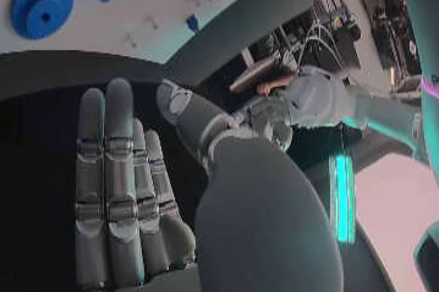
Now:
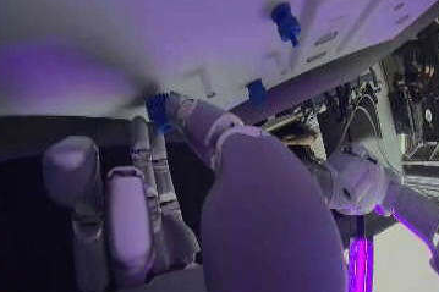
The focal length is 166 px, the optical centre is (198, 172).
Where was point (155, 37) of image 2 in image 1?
[118, 9]
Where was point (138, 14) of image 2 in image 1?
[110, 2]
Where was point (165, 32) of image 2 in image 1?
[122, 6]
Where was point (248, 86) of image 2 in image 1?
[188, 21]
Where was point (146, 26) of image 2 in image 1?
[113, 5]
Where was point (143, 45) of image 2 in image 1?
[114, 14]
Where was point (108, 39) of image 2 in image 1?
[99, 14]
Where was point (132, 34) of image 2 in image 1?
[108, 10]
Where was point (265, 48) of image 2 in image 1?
out of view
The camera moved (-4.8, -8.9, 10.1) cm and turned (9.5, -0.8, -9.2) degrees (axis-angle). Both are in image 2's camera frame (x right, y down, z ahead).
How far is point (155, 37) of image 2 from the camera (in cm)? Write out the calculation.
Same point in image 1: (118, 9)
Lens distortion: too large to triangulate
Depth by eye ~ 7.3 cm
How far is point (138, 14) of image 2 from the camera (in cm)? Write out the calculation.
Same point in image 1: (110, 2)
Lens distortion: too large to triangulate
Depth by eye ~ 5.6 cm
